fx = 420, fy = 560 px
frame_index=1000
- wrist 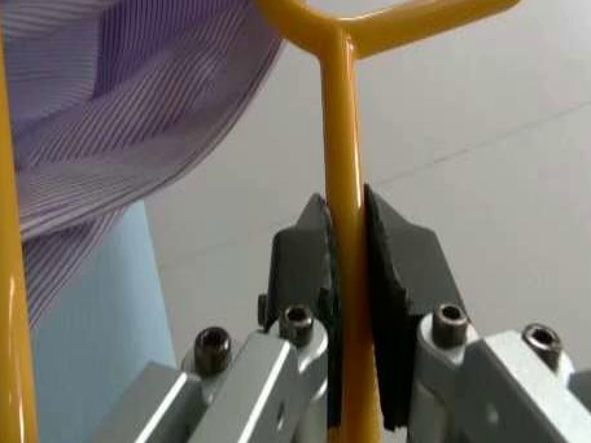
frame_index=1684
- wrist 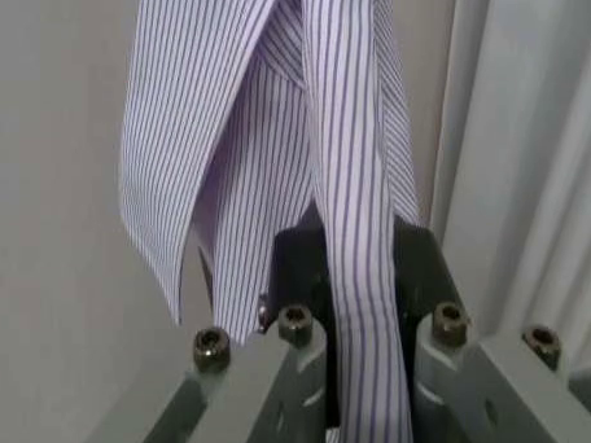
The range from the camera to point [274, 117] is 14.9 cm.
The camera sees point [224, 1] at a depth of 13.2 cm.
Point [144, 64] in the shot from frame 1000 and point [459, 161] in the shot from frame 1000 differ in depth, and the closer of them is point [144, 64] in the shot from frame 1000.
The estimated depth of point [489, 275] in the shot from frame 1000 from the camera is 63.6 cm.
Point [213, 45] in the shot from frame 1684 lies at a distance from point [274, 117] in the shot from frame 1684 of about 2.7 cm.
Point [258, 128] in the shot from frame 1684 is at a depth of 15.0 cm.
